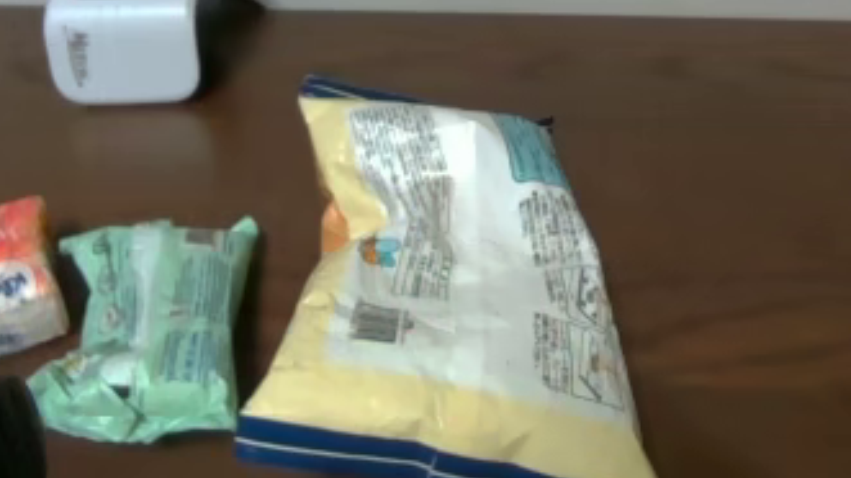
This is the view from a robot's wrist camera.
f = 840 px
If the goal is to move the gripper toward the teal packet, is the correct sideways direction left or right? Format: JSON
=> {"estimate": "left"}
hey, in this photo is the teal packet on the left or right side of the bag near (448,379)? Format: JSON
=> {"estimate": "left"}
